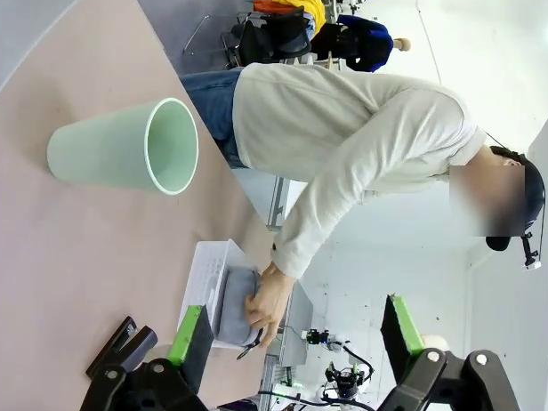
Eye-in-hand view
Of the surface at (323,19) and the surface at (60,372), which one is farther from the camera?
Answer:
The surface at (323,19).
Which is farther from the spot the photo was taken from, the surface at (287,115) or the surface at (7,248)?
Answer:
The surface at (287,115).
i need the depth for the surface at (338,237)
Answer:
3958 millimetres.
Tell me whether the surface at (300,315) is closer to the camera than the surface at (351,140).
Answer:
No.
